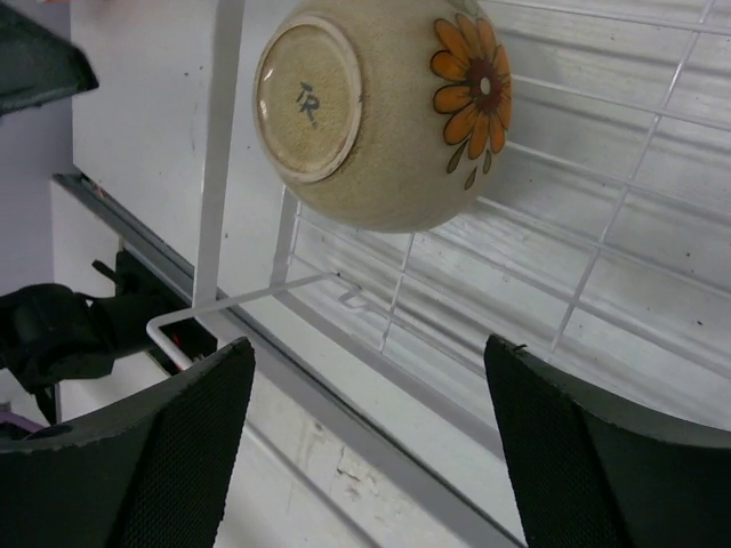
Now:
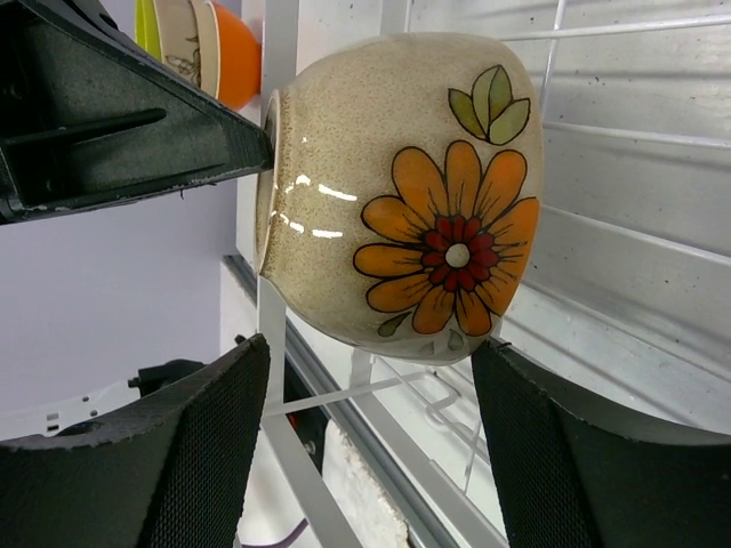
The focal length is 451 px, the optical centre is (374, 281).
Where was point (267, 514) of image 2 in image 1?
hidden
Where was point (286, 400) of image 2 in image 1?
[165, 320]
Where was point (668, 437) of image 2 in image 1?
on the gripper
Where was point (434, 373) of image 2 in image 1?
[338, 274]
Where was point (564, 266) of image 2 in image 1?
hidden
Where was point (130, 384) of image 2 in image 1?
out of view
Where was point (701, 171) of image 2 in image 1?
[553, 111]
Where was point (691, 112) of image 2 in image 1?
[549, 68]
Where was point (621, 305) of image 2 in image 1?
[496, 204]
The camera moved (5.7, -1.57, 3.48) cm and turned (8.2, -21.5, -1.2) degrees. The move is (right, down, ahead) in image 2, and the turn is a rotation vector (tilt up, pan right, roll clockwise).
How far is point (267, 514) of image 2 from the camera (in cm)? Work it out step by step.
Same point in image 1: hidden, so can't triangulate
Depth by eye ≈ 60.7 cm
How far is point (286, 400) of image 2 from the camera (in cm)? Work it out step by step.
Same point in image 1: (165, 320)
Lens distortion: small
Without the rotation = (165, 320) rotated by (-8.2, 21.5, 1.2) degrees = (344, 378)
Disparity in x = 344 - 286 = 58 px
Pixels from centre = 344 - 374 = -30 px
Depth = (focal length * move right - pixels from centre * move ahead) / disparity = (451 * 5.7 - (-30) * 3.48) / 58 = (2570.7 - (-104.4)) / 58 = 2675.1 / 58 = 46.1 cm
